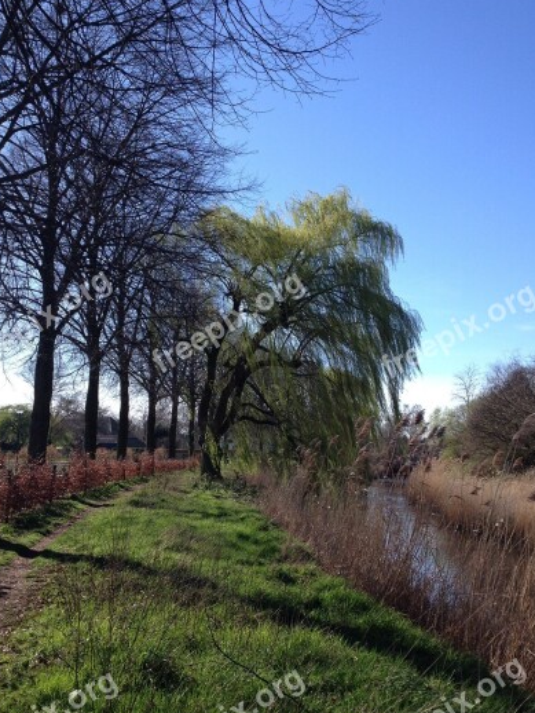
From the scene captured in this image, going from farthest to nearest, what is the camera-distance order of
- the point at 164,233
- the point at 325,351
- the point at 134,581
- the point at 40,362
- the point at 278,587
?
1. the point at 325,351
2. the point at 40,362
3. the point at 164,233
4. the point at 278,587
5. the point at 134,581

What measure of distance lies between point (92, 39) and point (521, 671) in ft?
20.0

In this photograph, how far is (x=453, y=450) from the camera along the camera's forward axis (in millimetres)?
8907

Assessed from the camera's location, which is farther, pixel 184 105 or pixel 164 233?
pixel 164 233

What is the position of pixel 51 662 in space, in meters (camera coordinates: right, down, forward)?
(-1.28, 1.82, 4.03)

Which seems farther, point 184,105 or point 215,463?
point 215,463

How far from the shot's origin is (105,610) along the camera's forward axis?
472 cm

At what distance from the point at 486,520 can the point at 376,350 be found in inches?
480

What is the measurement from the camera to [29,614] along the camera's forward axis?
540 centimetres

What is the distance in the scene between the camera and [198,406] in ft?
78.8

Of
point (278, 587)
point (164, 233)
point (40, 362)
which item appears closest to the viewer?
point (278, 587)

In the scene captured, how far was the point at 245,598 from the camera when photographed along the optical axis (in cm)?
605

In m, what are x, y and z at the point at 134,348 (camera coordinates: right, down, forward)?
(-2.00, -0.11, 10.27)

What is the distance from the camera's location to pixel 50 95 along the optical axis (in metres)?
5.18

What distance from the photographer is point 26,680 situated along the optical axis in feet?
12.6

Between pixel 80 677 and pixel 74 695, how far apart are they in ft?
1.02

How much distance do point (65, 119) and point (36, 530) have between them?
21.1 ft

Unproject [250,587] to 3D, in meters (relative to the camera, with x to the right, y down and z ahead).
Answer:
(-0.16, 2.20, 6.48)

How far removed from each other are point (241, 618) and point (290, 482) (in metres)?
7.42

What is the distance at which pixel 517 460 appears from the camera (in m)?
6.89

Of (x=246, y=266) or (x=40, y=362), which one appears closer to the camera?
(x=40, y=362)

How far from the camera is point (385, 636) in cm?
551

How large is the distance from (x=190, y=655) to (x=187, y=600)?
4.04 feet
